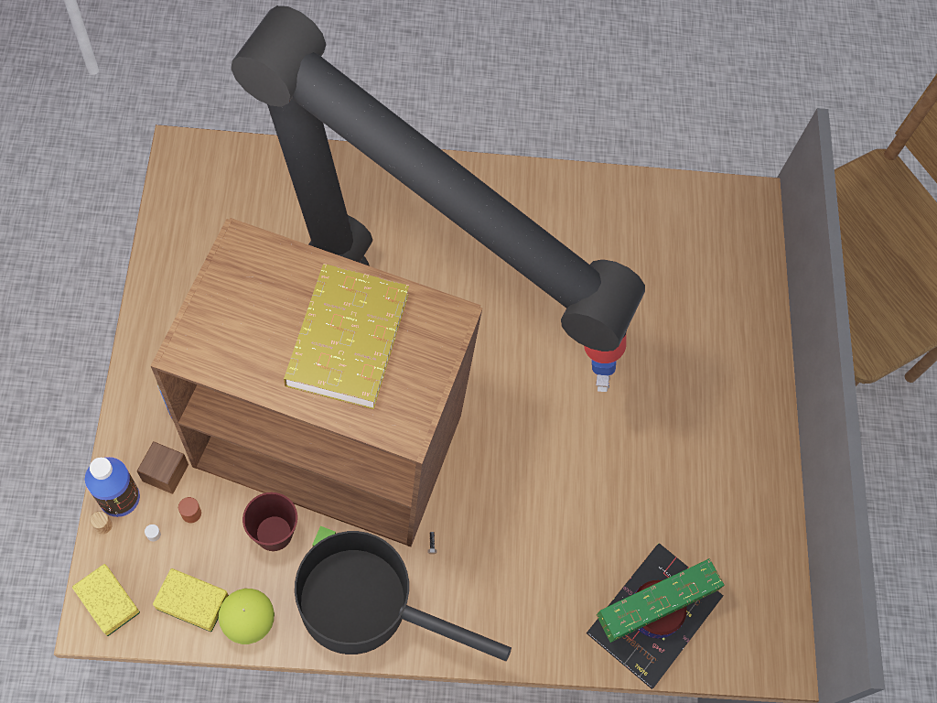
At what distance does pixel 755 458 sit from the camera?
1979 mm

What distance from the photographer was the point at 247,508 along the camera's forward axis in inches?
70.47

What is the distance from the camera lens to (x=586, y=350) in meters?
1.752

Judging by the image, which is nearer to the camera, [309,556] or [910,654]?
[309,556]

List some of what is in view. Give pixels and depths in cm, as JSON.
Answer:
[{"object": "pot", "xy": [365, 597], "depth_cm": 182.7}]

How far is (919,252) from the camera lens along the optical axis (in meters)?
2.483

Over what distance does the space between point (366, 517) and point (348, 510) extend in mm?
32

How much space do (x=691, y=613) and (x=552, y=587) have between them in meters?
0.222

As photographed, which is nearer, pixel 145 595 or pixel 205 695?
pixel 145 595

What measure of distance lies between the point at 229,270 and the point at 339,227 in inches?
11.78

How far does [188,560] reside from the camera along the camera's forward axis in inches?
72.15

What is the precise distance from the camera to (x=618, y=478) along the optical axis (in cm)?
194.5

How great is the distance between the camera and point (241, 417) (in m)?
1.718

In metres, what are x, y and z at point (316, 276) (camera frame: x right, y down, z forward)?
(-0.207, -0.102, 1.600)

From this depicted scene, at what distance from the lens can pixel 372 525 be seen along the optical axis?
1.871 metres

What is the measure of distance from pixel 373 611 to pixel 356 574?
0.209ft

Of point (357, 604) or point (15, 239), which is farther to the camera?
point (15, 239)

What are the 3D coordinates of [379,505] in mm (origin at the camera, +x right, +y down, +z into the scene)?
(-143, 247, 1885)
